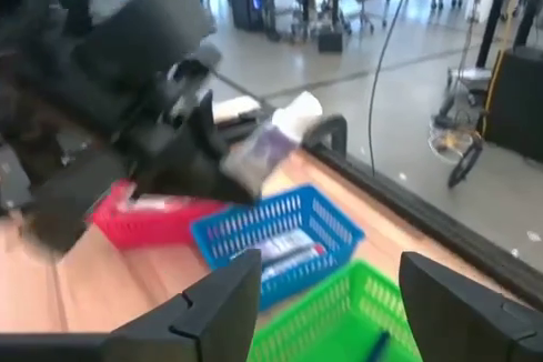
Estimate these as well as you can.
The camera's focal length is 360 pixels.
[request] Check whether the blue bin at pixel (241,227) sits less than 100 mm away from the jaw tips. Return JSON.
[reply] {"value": false}
